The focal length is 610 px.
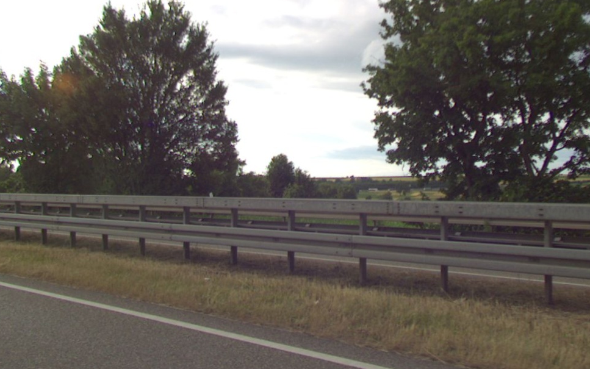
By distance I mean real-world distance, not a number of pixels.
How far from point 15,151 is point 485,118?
27.9m

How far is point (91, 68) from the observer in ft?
106

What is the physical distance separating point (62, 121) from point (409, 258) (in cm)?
3114

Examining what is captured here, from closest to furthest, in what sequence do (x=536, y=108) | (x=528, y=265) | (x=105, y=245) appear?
(x=528, y=265)
(x=105, y=245)
(x=536, y=108)

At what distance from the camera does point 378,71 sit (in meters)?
19.3

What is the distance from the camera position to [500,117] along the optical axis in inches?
938

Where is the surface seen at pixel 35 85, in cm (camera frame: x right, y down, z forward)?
(-1606, -597, 3699)

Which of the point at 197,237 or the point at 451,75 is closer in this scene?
the point at 197,237

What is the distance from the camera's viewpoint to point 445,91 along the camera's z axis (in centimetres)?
2066

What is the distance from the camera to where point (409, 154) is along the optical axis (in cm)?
2323

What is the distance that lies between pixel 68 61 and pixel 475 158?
22.6 metres

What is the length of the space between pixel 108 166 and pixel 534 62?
22.3 meters

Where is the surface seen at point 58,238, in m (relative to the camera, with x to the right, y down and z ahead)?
(-6.16, 1.37, 15.71)

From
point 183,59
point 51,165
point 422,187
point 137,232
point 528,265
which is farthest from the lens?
point 51,165

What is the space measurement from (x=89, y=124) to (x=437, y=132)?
717 inches

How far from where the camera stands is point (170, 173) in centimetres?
3241

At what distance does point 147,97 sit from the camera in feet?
96.0

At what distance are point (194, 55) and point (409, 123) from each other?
1337 centimetres

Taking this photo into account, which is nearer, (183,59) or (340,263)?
(340,263)

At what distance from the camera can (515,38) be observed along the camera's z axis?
18692mm

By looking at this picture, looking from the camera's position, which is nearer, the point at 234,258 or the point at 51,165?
the point at 234,258

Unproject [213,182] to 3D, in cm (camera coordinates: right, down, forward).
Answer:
(-438, -12, 3229)

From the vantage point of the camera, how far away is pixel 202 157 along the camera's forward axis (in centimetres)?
3251
